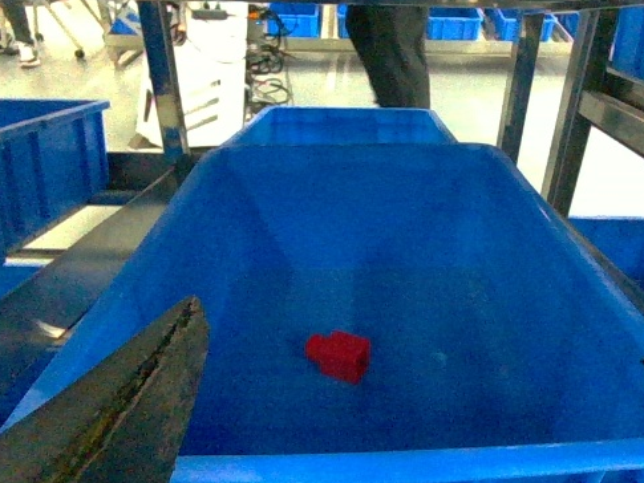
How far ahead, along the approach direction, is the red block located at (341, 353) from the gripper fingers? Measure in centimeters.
28.0 cm
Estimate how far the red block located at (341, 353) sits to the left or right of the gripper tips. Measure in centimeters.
Left: 4.0 cm
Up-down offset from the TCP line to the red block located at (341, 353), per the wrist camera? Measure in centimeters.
Down: 29.5 cm
